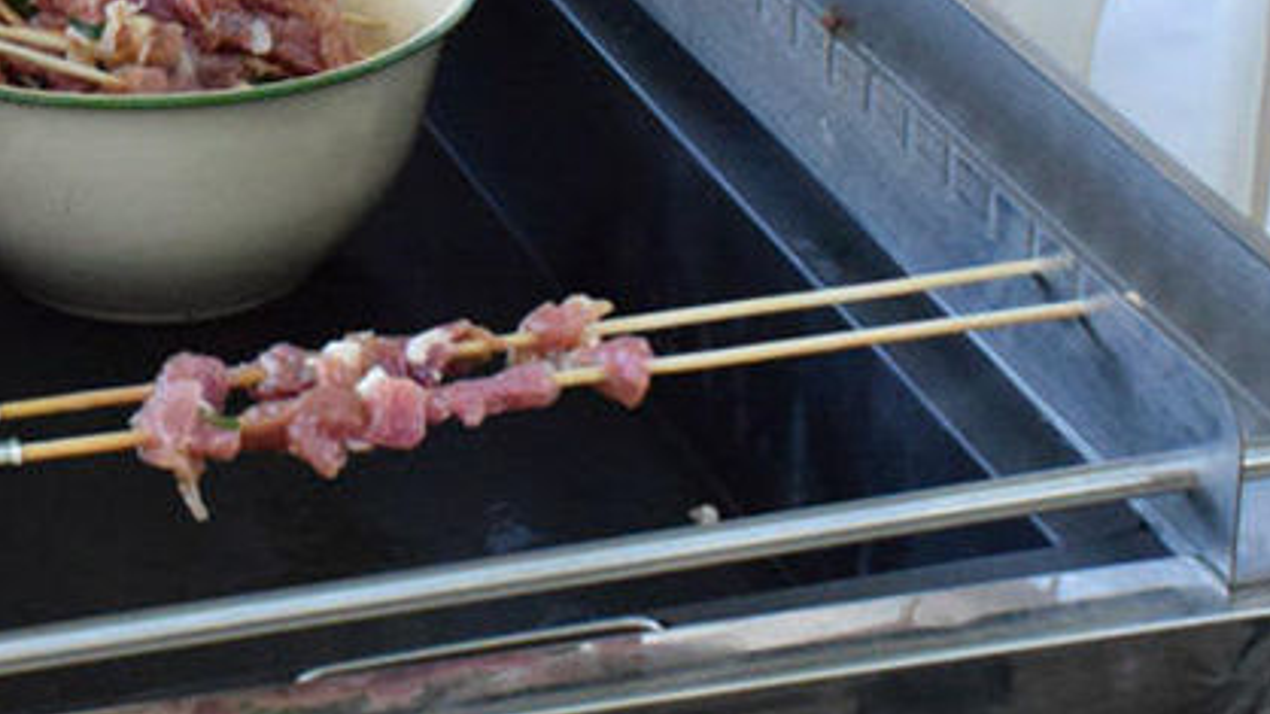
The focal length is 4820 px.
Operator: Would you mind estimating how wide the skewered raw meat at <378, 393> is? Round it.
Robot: 3 centimeters
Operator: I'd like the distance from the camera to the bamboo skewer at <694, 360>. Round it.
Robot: 120 centimeters
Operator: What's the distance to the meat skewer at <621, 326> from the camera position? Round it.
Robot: 125 centimeters
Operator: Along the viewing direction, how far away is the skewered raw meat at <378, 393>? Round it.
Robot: 123 centimeters
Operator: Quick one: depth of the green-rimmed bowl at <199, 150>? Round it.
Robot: 135 centimeters
